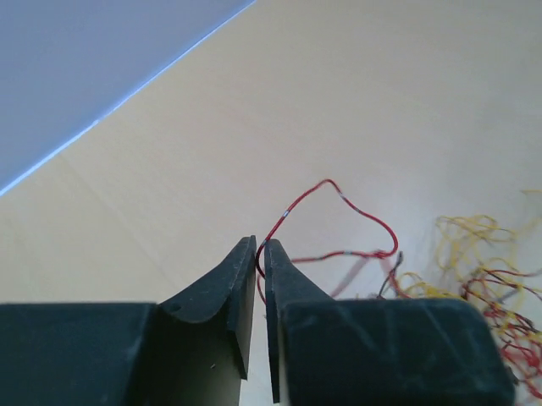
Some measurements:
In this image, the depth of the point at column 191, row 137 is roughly 43.1 cm.
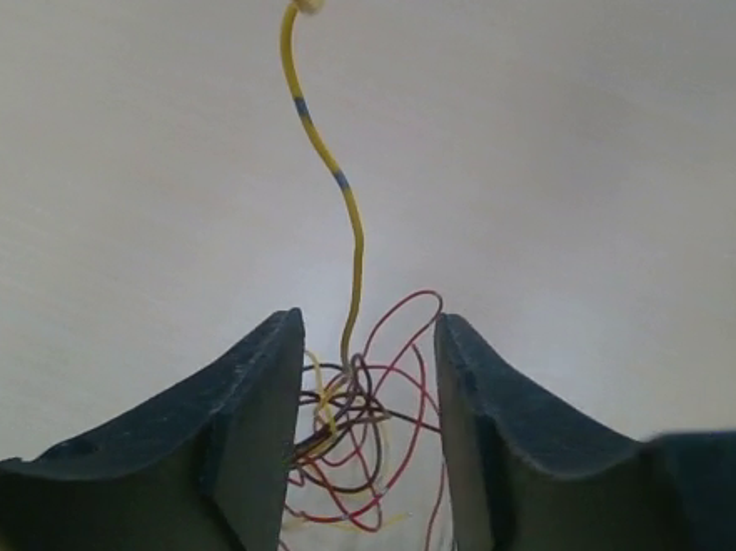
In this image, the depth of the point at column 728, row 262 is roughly 39.0 cm.
